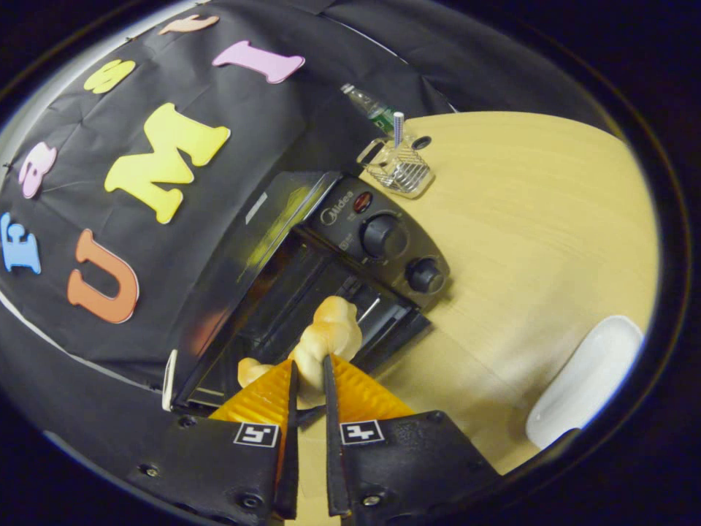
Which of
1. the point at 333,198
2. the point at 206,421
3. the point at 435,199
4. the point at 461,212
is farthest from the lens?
the point at 435,199

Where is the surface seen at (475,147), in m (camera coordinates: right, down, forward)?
(0.230, -0.223, 0.315)

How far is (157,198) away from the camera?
1.505 ft

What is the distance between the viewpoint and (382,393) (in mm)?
96

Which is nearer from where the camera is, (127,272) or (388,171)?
(388,171)

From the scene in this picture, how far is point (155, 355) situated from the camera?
50.7 centimetres

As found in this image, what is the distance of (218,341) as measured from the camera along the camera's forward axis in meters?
0.152

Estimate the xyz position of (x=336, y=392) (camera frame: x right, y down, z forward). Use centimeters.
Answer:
(-0.4, 6.9, 9.5)

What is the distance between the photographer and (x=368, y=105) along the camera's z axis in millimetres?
414

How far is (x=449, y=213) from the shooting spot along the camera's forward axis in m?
0.305

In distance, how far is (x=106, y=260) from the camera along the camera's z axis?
1.323 ft

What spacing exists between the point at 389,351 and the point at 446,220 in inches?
8.16

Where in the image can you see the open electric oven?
(307, 255)

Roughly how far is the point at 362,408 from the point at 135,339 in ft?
2.664

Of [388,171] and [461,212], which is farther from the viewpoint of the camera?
[388,171]

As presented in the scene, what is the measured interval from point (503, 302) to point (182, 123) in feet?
2.704

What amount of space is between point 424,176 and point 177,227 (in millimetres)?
616

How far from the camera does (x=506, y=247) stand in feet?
0.727
